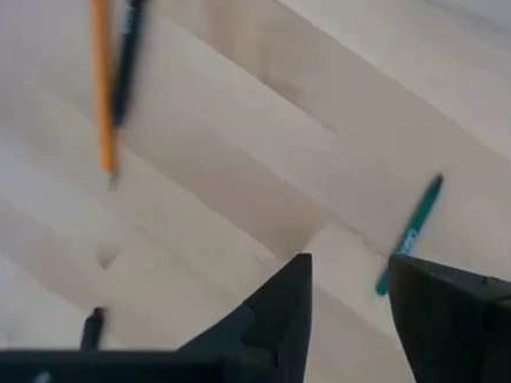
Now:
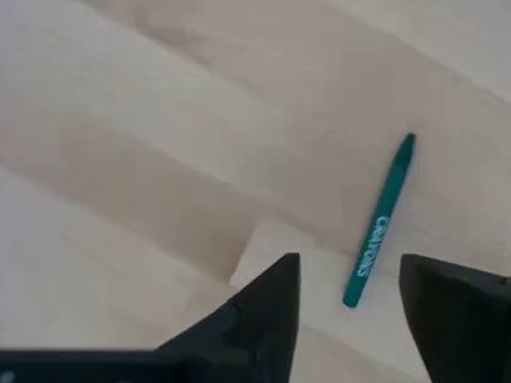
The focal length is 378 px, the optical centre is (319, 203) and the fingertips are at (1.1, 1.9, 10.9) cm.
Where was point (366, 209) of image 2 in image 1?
[402, 223]
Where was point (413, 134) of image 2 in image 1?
[442, 175]
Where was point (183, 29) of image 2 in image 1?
[290, 84]
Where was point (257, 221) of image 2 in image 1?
[320, 223]
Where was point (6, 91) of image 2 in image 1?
[162, 108]
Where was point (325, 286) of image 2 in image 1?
[364, 279]
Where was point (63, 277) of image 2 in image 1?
[170, 246]
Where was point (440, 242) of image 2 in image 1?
[454, 255]
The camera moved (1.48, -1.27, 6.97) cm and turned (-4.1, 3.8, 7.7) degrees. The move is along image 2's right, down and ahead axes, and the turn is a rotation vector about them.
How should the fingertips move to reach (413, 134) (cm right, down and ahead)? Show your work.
Match in image 1: (442, 175)
Lens distortion: small
Without the rotation = (442, 175) rotated by (4.1, -3.8, -7.7) degrees = (409, 134)
Parallax in x = 409 − 413 = -4 px, too small to triangulate
Estimated depth ≈ 16.1 cm
Right of the camera = (x − centre x) × depth ÷ focal length = (413 − 319) × 16.1 ÷ 378 = 4.0 cm
Down from the camera = (y − centre y) × depth ÷ focal length = (134 − 203) × 16.1 ÷ 378 = -2.9 cm
From the fingertips = (right, down, depth) − fingertips = (4.0, -2.9, 16.1) − (1.1, 1.9, 10.9) = (2.9, -4.8, 5.2) cm
Between the fingers? no
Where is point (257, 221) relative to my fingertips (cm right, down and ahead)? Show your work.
Match in image 1: (320, 223)
Lens distortion: small
Without the rotation = (320, 223) rotated by (4.1, -3.8, -7.7) degrees = (296, 197)
Parallax in x = 296 − 257 = 39 px
Pixels from centre = 296 − 319 = -23 px
Depth = (focal length × move right − pixels from centre × move ahead) ÷ parallax = (378 × 1.48 − (-23) × 6.97) ÷ 39 = (559.44 − (-160.31)) ÷ 39 = 719.75 ÷ 39 = 18.5 cm
Right of the camera = (x − centre x) × depth ÷ focal length = (257 − 319) × 18.5 ÷ 378 = -3.0 cm
Down from the camera = (y − centre y) × depth ÷ focal length = (221 − 203) × 18.5 ÷ 378 = 0.9 cm
From the fingertips = (right, down, depth) − fingertips = (-3.0, 0.9, 18.5) − (1.1, 1.9, 10.9) = (-4.1, -1.0, 7.6) cm
Between the fingers? no
